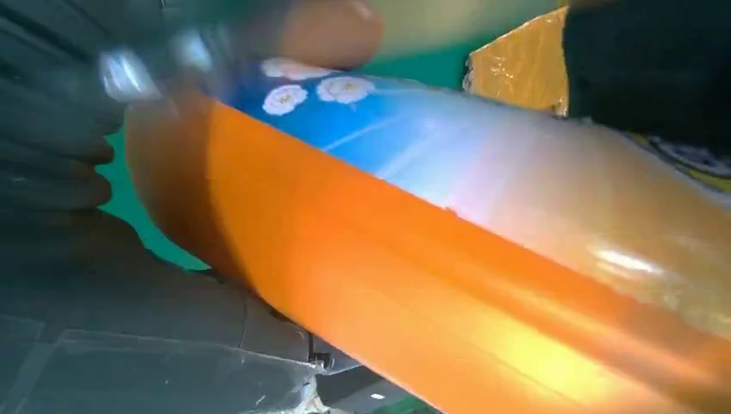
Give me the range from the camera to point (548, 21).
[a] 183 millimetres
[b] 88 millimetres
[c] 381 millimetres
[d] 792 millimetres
c
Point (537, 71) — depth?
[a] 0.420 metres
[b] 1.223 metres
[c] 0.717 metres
a
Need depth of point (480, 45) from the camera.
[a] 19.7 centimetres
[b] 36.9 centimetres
b
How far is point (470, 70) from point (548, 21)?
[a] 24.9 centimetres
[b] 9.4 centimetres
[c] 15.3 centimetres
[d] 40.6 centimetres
b
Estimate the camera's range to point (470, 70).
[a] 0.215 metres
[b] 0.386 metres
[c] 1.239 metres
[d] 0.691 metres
b
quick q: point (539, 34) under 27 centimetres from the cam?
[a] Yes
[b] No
b
